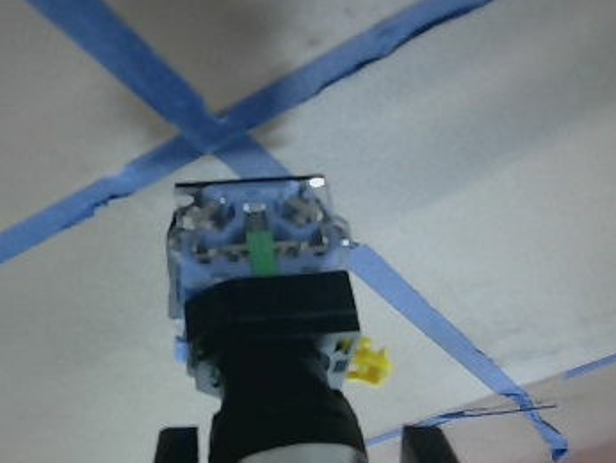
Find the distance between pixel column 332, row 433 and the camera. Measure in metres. Maybe 0.138 metres.
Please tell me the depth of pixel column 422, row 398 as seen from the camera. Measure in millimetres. About 359 millimetres from the camera.
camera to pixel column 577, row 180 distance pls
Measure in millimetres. Looks like 233 millimetres.
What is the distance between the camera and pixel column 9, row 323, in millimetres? 234 millimetres or so.
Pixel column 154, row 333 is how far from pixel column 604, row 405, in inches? About 10.2 inches.
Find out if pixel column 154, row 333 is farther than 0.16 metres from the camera Yes.
